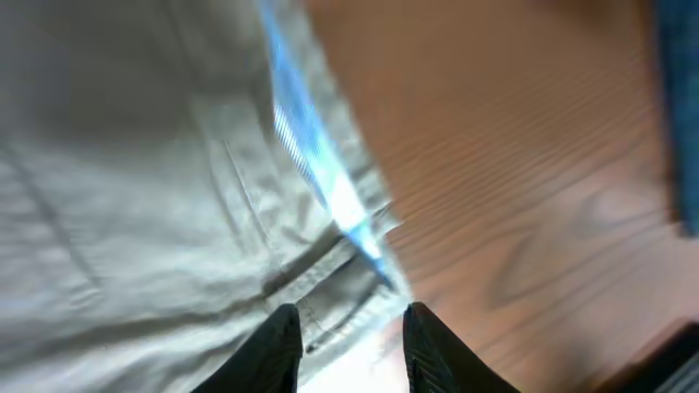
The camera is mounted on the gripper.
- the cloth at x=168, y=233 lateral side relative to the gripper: Left.
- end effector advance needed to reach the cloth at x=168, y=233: 3.0 in.
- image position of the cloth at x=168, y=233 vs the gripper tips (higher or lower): Higher.
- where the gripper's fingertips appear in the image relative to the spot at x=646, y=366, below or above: Above.
